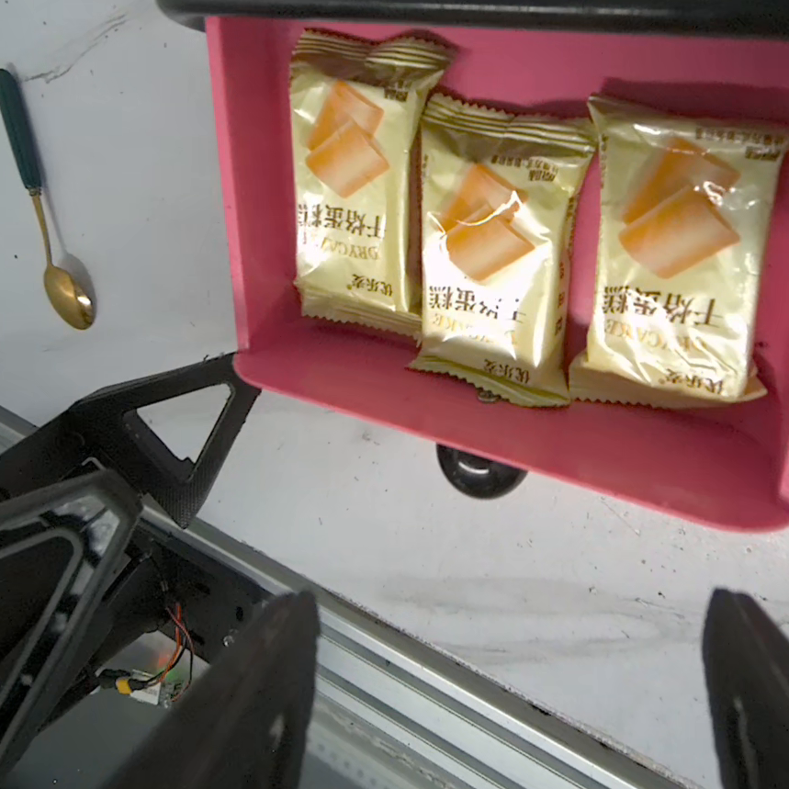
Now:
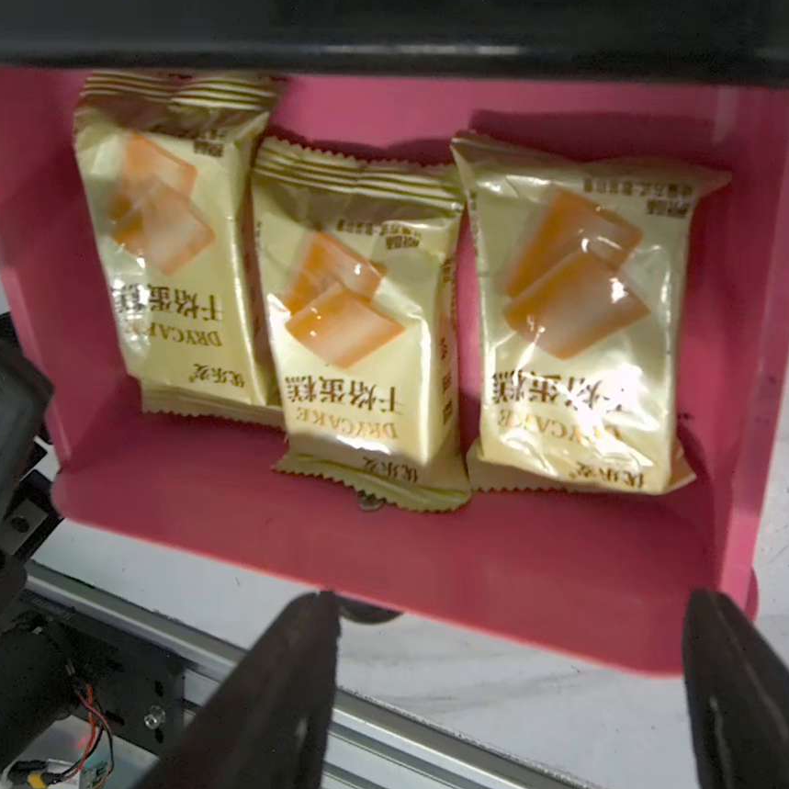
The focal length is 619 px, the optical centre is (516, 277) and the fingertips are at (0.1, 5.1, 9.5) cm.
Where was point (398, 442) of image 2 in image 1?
[515, 347]
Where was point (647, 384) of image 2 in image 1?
[732, 302]
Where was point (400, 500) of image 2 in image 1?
[511, 397]
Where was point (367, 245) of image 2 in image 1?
[515, 175]
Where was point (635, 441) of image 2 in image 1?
[718, 352]
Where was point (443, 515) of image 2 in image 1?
[547, 411]
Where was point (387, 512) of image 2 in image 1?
[500, 405]
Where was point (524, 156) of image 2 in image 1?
[647, 112]
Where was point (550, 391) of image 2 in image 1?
[650, 306]
